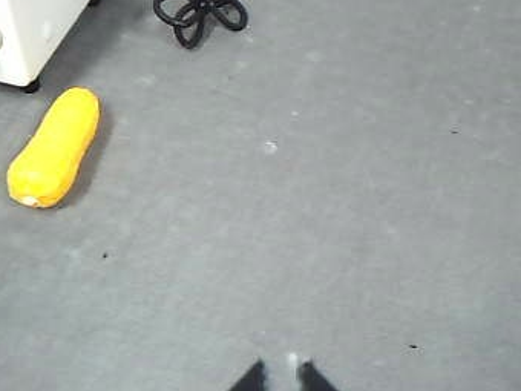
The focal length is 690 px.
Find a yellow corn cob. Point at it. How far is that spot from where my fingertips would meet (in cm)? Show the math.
Where the fingertips would meet: pixel (289, 376), depth ~ 13.4 cm
Yellow corn cob: pixel (40, 177), depth ~ 53.3 cm
Forward = object depth - fingertip depth = 53.3 - 13.4 = 39.9 cm
Right of the fingertips ~ -19.2 cm
Down from the fingertips ~ -7.7 cm
Straight-line distance = sqrt(forward**2 + right**2 + down**2) = sqrt(39.9**2 + (-19.2)**2 + (-7.7)**2) = 44.9 cm
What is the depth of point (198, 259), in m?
0.55
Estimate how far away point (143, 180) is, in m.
0.59
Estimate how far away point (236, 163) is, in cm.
61.2
